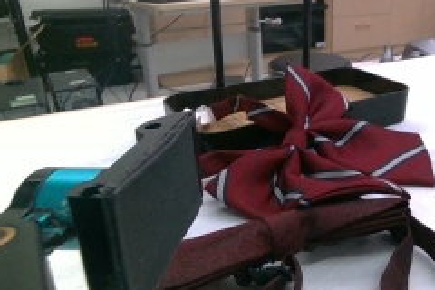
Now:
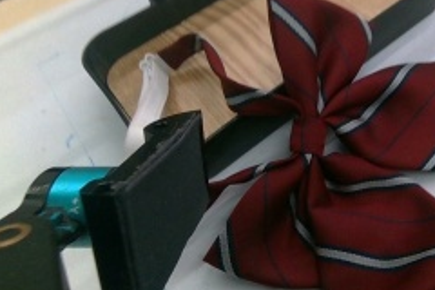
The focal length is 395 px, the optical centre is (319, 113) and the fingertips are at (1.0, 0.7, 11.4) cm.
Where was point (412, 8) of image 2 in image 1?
[382, 107]
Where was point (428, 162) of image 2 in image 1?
[376, 171]
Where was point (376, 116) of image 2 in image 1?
[344, 144]
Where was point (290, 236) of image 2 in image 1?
[269, 195]
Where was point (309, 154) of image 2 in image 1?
[293, 146]
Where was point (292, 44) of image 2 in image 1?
[296, 89]
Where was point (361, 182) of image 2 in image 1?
[326, 171]
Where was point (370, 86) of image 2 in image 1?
[341, 123]
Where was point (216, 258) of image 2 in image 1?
[214, 191]
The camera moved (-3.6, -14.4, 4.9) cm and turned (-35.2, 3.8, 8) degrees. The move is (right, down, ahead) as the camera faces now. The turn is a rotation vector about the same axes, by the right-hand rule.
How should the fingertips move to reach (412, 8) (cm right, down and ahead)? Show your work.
Same point in image 1: (382, 107)
Lens distortion: small
Without the rotation = (382, 107) rotated by (35.2, -3.8, -8) degrees = (345, -182)
Parallax in y = -182 − 8 = -190 px
Pixels from centre = -182 − 113 = -295 px
Depth = (focal length × move down − pixels from centre × move ahead) ÷ parallax = (395 × (-14.4) − (-295) × 4.9) ÷ (-190) = (-5688 − (-1445.5)) ÷ (-190) = -4242.5 ÷ (-190) = 22.3 cm
Right of the camera = (x − centre x) × depth ÷ focal length = (412 − 319) × 22.3 ÷ 395 = 5.3 cm
Down from the camera = (y − centre y) × depth ÷ focal length = (8 − 113) × 22.3 ÷ 395 = -5.9 cm
Offset = (right, down, depth) − fingertips = (5.3, -5.9, 22.3) − (1.0, 0.7, 11.4) = (4.3, -6.6, 10.9) cm
Is that point where the fingertips would close? no
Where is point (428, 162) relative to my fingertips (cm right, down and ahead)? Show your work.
Same point in image 1: (376, 171)
Lens distortion: small
Without the rotation = (376, 171) rotated by (35.2, -3.8, -8) degrees = (343, -94)
Parallax in y = -94 − 162 = -256 px
Pixels from centre = -94 − 113 = -207 px
Depth = (focal length × move down − pixels from centre × move ahead) ÷ parallax = (395 × (-14.4) − (-207) × 4.9) ÷ (-256) = (-5688 − (-1014.3)) ÷ (-256) = -4673.7 ÷ (-256) = 18.3 cm
Right of the camera = (x − centre x) × depth ÷ focal length = (428 − 319) × 18.3 ÷ 395 = 5.0 cm
Down from the camera = (y − centre y) × depth ÷ focal length = (162 − 113) × 18.3 ÷ 395 = 2.3 cm
Offset = (right, down, depth) − fingertips = (5.0, 2.3, 18.3) − (1.0, 0.7, 11.4) = (4.0, 1.6, 6.9) cm
Is that point where the fingertips would close? no
